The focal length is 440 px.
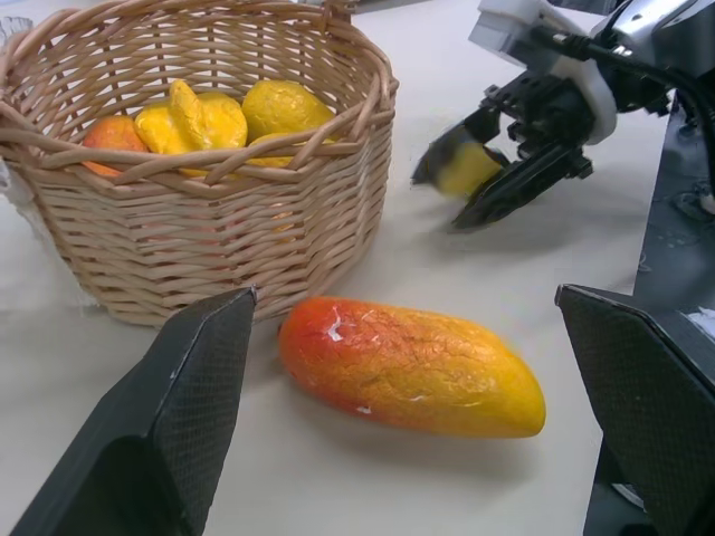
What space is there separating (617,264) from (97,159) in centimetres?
29.3

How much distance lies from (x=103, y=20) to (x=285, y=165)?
174 mm

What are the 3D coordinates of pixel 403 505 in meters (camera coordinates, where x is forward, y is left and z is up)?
(0.179, -0.019, -0.096)

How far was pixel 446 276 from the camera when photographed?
0.876 ft

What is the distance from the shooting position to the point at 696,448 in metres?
0.061

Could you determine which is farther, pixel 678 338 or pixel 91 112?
pixel 91 112

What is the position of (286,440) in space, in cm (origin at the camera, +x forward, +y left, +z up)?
(19.5, 3.2, -7.6)

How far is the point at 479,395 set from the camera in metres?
0.168

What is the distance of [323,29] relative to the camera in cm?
28.8

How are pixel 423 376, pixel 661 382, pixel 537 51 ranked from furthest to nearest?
pixel 537 51
pixel 423 376
pixel 661 382

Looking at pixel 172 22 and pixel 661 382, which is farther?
pixel 172 22

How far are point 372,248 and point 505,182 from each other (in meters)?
0.091

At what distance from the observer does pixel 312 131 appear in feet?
0.554

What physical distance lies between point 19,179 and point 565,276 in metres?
0.287

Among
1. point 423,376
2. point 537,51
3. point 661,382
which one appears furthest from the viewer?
point 537,51

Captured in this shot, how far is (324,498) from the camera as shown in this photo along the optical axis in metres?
0.179

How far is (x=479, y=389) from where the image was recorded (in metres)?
0.169

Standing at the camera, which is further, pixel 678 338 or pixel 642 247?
pixel 642 247

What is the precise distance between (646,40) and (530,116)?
6.7 centimetres

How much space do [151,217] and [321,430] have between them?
0.117 m

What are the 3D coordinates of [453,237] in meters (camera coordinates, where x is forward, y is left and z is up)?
(0.289, -0.062, 0.021)

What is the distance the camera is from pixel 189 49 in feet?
0.981

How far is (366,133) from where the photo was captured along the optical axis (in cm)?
19.2
